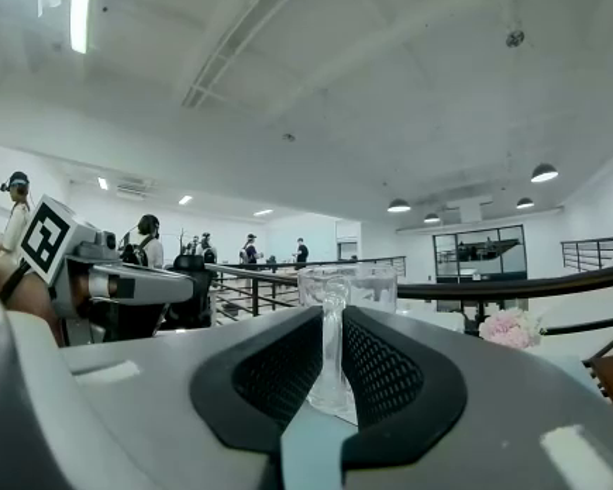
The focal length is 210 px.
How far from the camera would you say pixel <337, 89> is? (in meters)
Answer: Around 2.66 meters
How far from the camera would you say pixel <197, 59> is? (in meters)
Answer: Around 1.84 meters
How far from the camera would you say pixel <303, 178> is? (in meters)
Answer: Around 4.33 meters
